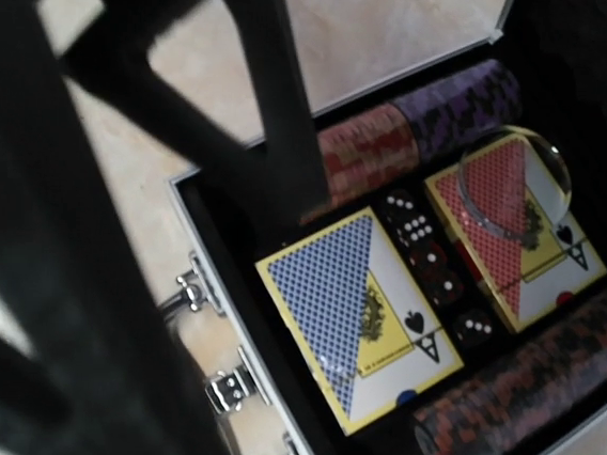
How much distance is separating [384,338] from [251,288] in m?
0.066

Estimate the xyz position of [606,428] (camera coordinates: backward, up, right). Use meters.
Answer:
(-0.267, -0.110, 0.166)

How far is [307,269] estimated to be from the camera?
25.9cm

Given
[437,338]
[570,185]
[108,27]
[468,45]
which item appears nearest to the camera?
[108,27]

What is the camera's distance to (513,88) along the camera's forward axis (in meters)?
0.277

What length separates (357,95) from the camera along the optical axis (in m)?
0.281

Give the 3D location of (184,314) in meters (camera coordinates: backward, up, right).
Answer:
(-0.270, -0.044, -0.060)

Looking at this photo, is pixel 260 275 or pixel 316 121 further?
pixel 316 121

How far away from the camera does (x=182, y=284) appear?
0.251 meters

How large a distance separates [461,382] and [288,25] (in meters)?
0.188

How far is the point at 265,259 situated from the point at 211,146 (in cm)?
13.0

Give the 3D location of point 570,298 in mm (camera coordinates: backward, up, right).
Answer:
(-260, -36, 136)

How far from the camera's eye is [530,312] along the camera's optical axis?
257mm

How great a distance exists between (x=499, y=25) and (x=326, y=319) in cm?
19.0

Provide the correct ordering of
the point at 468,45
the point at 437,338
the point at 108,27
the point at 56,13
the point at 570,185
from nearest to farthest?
the point at 108,27
the point at 437,338
the point at 570,185
the point at 468,45
the point at 56,13

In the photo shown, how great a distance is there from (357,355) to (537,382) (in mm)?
83

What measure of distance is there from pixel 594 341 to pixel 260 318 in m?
0.158

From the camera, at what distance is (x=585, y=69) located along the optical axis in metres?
0.259

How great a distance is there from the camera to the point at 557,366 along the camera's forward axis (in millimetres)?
233

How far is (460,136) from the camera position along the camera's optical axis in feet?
0.899

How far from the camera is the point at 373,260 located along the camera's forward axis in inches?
10.27

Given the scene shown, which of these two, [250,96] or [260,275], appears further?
[250,96]

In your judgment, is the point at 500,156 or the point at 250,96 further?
the point at 250,96
